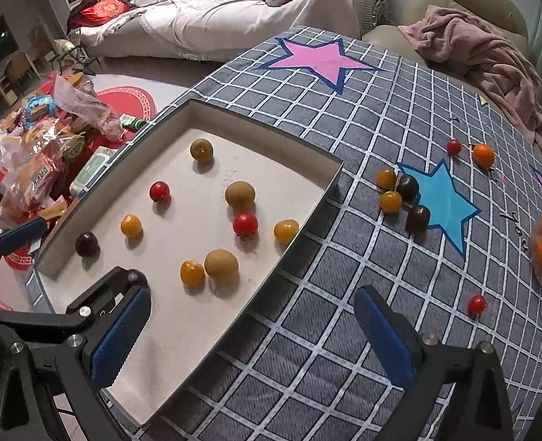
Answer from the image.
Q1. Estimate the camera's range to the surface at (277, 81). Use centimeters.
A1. 33.5

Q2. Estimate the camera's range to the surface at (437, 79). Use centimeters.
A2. 36.4

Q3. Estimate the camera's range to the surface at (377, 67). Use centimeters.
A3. 36.7

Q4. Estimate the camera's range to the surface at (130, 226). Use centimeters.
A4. 20.5

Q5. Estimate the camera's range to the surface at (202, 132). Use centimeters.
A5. 28.3

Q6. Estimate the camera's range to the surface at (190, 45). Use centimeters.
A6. 103.1

